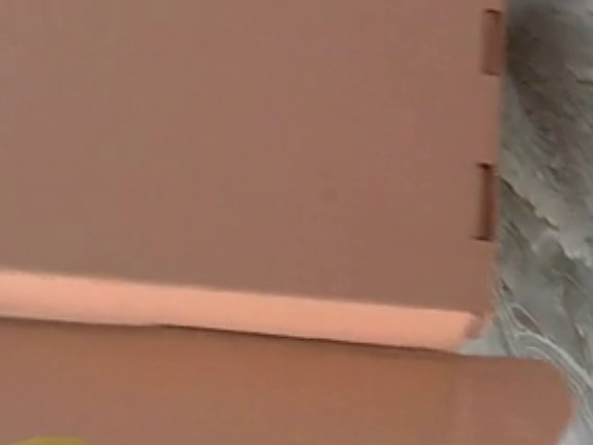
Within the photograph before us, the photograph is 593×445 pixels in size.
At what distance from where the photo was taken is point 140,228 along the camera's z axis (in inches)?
7.23

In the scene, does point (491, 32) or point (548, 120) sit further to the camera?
point (548, 120)

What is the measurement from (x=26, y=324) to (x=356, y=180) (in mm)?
89

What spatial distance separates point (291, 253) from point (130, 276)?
0.111 ft

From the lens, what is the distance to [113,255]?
182mm

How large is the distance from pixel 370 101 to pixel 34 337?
9.8 centimetres

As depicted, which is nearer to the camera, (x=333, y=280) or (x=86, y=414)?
(x=333, y=280)

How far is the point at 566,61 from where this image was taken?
0.741 ft

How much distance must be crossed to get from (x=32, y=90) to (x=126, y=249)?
4.5 centimetres

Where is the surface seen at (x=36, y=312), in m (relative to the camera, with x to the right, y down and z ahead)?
(-0.060, 0.021, 0.205)

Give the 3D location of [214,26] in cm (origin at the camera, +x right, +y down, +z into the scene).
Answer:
(-1.9, -4.7, 19.6)

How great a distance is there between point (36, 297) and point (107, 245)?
0.025 m

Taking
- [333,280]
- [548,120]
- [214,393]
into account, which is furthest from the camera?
[548,120]

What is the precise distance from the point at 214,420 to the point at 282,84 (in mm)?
79

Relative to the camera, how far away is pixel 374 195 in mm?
181

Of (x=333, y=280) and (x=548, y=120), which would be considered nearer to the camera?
(x=333, y=280)

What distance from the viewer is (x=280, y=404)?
0.196 meters

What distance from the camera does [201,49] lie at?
7.67 inches

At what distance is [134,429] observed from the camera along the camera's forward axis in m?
0.198

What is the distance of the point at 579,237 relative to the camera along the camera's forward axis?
233 mm

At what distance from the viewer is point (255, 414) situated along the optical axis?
0.196 metres

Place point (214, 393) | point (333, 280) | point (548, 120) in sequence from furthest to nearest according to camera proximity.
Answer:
point (548, 120) → point (214, 393) → point (333, 280)

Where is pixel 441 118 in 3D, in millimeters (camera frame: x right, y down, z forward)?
(33, -24, 185)
